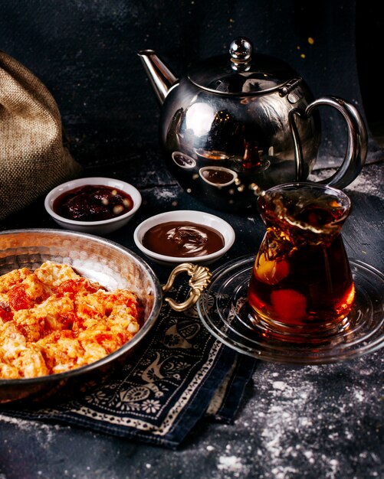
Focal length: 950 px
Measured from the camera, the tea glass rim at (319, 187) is 67.3 cm away.
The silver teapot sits 78.7 cm from the camera.
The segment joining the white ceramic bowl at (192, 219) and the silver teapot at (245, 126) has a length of 9.3 cm.
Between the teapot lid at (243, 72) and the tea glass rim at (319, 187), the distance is 16.6 cm.
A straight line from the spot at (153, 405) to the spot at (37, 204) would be 32.2 cm long.
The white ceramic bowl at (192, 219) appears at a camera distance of 81.6 cm.
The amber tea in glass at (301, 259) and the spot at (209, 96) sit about 20.6 cm from each other.
